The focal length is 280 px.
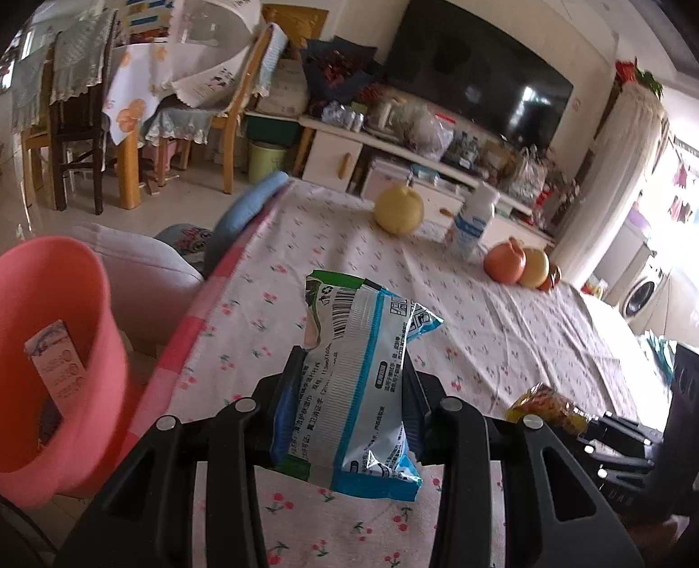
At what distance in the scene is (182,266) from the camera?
239mm

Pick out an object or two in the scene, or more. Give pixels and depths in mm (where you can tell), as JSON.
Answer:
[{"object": "small carton", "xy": [56, 372]}, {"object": "wrapper", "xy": [546, 407], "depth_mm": 163}, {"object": "blue cushion", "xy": [254, 205], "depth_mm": 349}, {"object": "pink bin", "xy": [51, 349]}]

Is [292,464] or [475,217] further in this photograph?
[475,217]

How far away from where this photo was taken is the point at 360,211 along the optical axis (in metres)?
0.463

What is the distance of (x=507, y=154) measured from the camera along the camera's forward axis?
1.389 metres

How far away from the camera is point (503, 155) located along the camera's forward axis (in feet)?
4.571

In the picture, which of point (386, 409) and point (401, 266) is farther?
point (401, 266)

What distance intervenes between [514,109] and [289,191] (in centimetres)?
166.5

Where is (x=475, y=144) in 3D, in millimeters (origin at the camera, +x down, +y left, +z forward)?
(-842, -761, 1386)

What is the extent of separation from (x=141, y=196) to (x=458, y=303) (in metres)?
1.460

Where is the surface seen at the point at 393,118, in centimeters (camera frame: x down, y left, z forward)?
(-85.7, -22.8, 123.9)

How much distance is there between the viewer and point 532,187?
133.6cm

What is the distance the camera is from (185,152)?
1326 millimetres

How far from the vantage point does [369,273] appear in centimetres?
33.2

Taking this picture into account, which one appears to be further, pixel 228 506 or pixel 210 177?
pixel 210 177

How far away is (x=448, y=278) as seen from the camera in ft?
1.256

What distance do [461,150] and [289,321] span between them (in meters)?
1.617

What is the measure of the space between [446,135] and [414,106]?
0.271 meters
